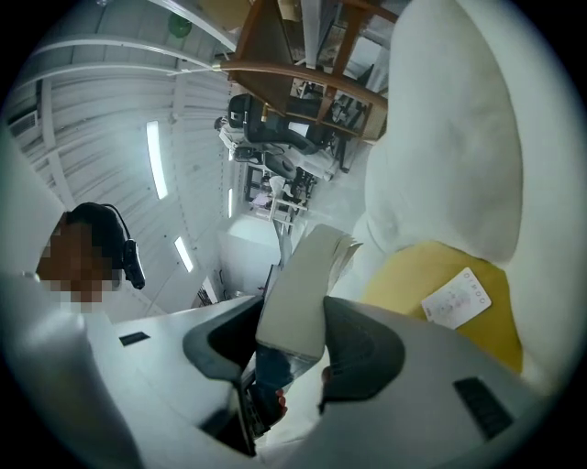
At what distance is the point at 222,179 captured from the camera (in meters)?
4.577

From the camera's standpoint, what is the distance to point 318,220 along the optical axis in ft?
6.389

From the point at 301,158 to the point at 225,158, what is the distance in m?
3.833

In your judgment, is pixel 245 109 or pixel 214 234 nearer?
pixel 245 109

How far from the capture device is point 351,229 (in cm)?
95.4

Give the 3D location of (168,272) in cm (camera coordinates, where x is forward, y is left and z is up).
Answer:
(277.3, 327.7, -103.6)

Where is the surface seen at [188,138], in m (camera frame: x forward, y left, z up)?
(2.238, 2.332, 2.072)

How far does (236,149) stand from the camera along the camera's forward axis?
4.625 ft

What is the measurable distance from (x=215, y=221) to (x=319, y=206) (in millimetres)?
4548

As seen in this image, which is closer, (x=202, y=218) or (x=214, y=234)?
(x=202, y=218)

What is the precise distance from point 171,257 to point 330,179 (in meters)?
4.078

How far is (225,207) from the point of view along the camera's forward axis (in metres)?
5.254

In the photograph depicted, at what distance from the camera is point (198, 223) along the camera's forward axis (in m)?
3.884

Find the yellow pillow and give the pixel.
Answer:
[413, 273]

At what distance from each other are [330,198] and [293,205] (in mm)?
1417

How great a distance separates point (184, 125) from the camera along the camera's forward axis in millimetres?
1932

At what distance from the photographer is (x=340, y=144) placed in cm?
117.6

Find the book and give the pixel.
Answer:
(299, 294)

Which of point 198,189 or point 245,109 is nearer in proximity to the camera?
point 245,109
